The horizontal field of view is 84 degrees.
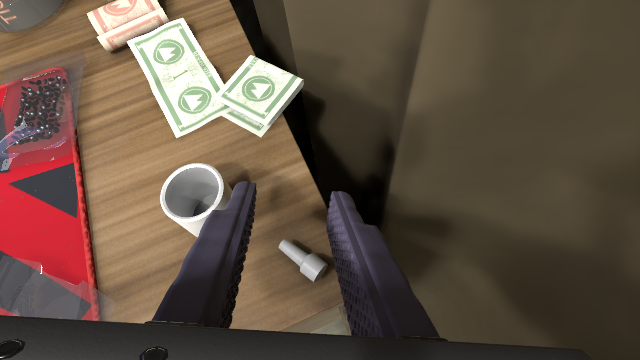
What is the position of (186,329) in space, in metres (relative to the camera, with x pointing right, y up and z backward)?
(-0.027, -0.030, -0.072)

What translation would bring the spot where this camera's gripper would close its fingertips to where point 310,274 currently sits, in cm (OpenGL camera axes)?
(1.0, -4.7, -2.7)

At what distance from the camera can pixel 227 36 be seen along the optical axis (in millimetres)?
353

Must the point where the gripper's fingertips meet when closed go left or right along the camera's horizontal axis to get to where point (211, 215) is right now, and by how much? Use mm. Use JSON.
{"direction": "left", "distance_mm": 29}

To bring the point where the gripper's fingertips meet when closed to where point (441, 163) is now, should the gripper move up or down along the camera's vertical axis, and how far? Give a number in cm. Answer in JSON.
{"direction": "up", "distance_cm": 2.5}

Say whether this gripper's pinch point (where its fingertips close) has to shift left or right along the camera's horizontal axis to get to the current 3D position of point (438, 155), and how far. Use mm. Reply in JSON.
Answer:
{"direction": "right", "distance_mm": 84}

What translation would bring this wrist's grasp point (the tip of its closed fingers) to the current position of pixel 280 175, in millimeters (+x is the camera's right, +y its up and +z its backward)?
(-15, 19, -74)

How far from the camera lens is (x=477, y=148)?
199mm

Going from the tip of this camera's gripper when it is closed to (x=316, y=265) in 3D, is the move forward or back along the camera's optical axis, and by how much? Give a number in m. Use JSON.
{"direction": "forward", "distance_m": 0.027}

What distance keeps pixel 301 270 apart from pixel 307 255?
0.034ft

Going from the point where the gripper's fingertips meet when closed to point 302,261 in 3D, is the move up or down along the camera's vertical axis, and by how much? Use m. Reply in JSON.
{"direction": "down", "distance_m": 0.039}

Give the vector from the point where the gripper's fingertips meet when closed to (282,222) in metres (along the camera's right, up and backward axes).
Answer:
(-0.012, -0.016, -0.057)

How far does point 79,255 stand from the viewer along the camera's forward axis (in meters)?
0.263

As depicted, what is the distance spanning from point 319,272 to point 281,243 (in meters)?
0.033

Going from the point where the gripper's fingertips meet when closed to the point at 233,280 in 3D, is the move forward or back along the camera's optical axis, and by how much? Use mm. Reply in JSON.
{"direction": "back", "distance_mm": 94}

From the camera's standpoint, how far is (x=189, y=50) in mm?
346

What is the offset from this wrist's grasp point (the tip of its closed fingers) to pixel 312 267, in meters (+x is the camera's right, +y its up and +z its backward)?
(0.011, -0.042, -0.027)

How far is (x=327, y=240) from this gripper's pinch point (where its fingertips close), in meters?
0.060

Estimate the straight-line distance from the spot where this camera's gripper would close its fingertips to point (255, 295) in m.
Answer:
0.078
